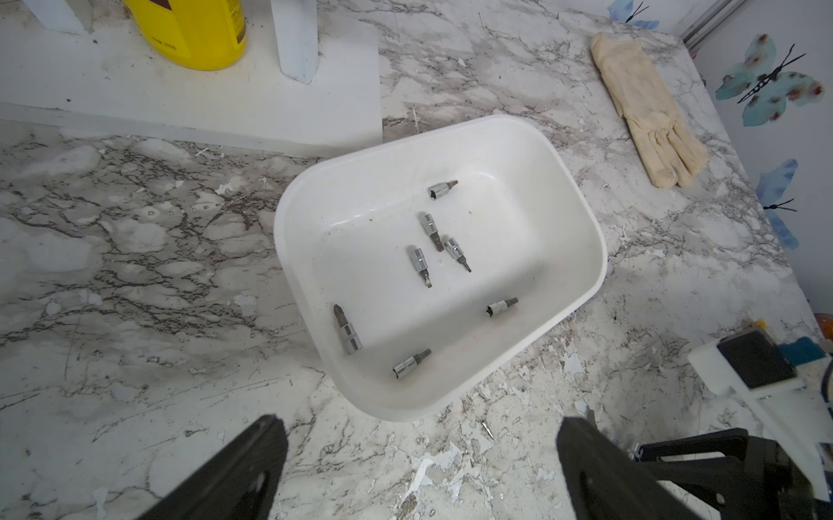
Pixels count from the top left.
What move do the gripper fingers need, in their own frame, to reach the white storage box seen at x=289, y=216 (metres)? left: 0.081 m / up: 0.032 m / forward: 0.111 m
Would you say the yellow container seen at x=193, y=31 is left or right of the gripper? left
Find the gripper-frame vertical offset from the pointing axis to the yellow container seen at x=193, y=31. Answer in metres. up: 0.132 m
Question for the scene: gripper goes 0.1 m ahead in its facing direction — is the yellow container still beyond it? yep
